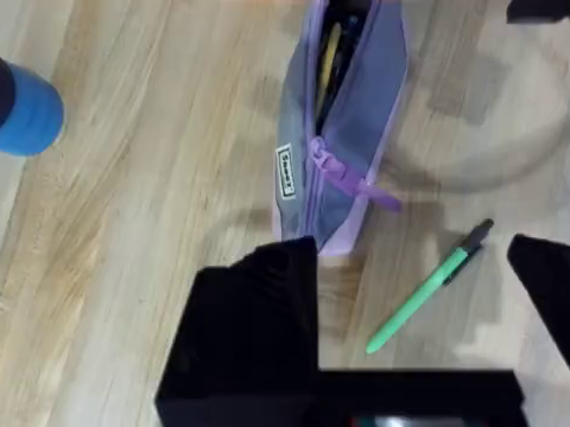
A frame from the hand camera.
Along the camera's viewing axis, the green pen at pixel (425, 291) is 34.2 centimetres out.
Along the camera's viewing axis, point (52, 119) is 39.8 centimetres out.
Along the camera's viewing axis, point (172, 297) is 38.1 centimetres out.
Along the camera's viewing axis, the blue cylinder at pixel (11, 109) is 35.5 centimetres out.
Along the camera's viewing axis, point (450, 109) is 35.8 centimetres out.
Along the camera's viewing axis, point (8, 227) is 40.8 centimetres out.
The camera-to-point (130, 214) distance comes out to 39.3 centimetres.
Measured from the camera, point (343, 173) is 27.1 centimetres away.
